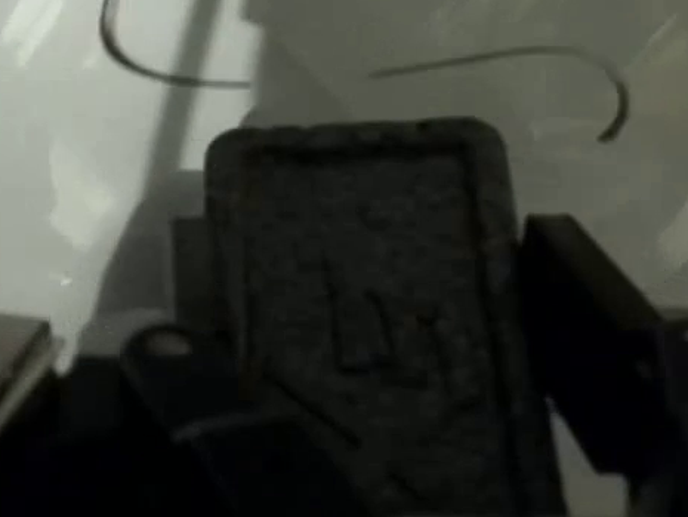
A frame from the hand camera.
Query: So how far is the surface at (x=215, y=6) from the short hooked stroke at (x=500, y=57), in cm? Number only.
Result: 6.7
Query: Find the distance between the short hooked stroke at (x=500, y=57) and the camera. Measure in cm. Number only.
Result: 25.2
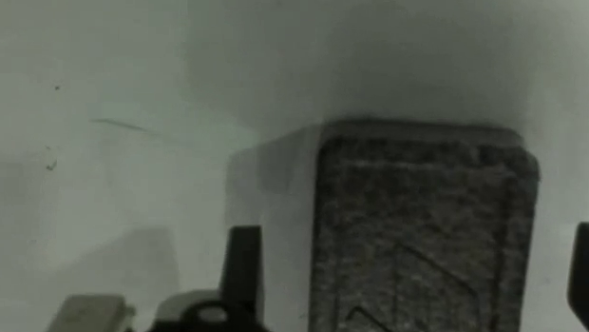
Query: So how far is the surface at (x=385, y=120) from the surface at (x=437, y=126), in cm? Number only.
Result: 1.4
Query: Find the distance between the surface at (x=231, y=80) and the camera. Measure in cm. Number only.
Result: 18.9
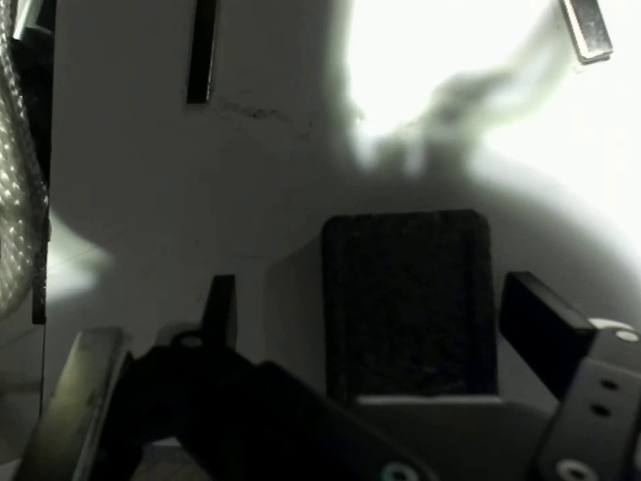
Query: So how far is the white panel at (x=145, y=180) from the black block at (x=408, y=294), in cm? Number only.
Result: 12.1
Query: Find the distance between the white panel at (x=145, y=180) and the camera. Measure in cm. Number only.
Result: 20.3
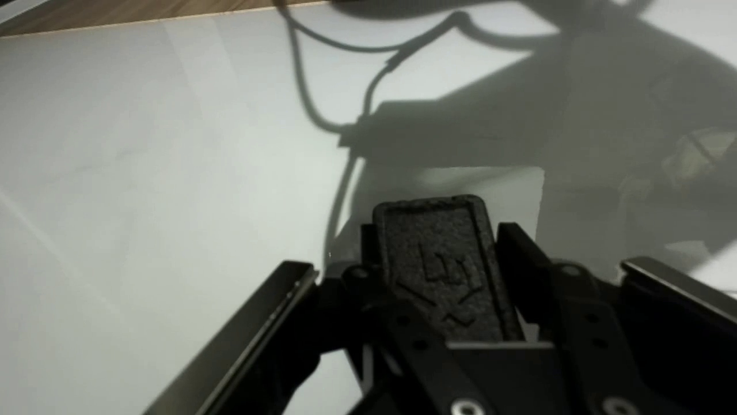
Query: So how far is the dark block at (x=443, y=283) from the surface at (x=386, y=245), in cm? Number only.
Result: 2.5
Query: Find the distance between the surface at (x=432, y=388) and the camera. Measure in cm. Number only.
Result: 7.2
